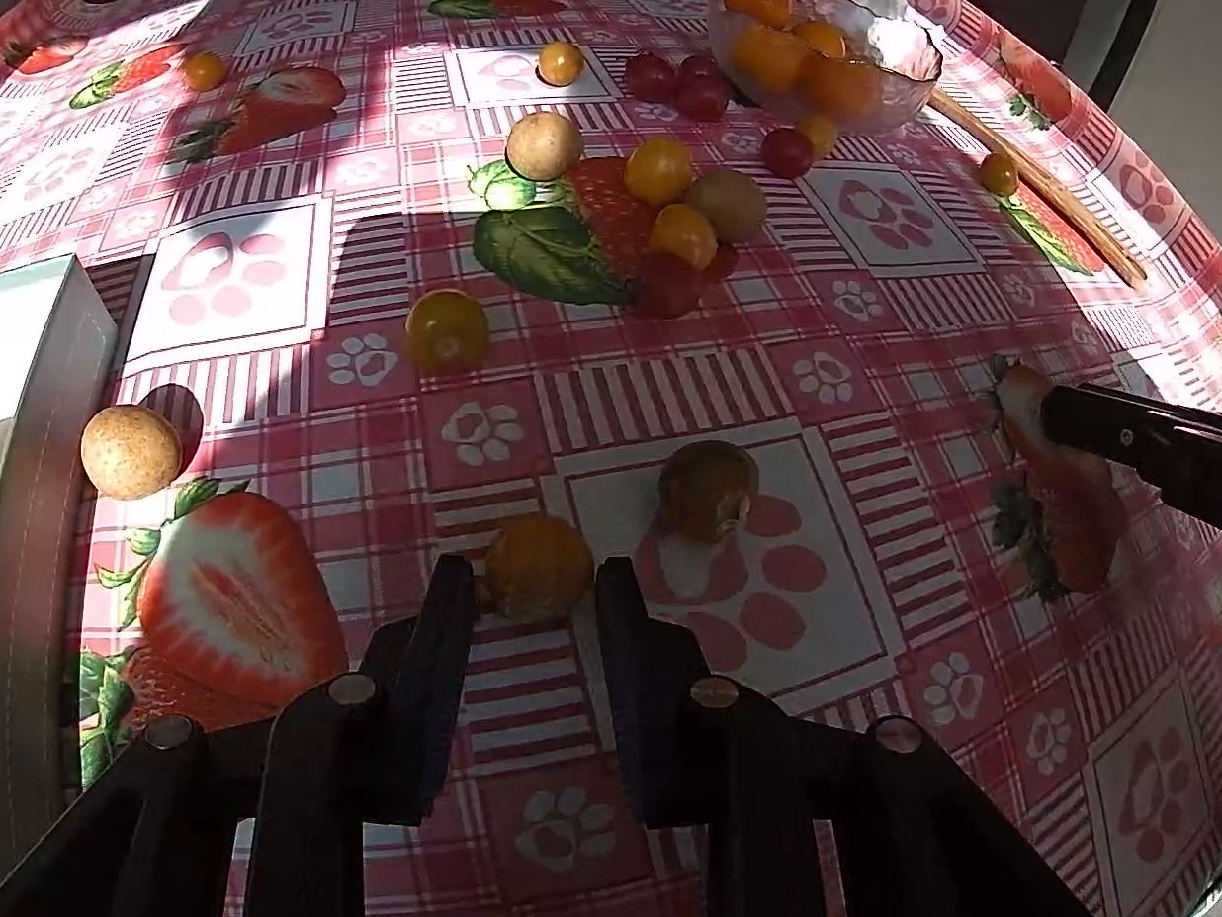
Which side edge of the image does the brown fruit at (707, 482) fail to be nearer to than the cherry tomato at (449, 329), right or left?
left
If the image is rotated 180 degrees, which side of the cherry tomato at (449, 329) does the brown fruit at (707, 482) end up on: left or right?
left
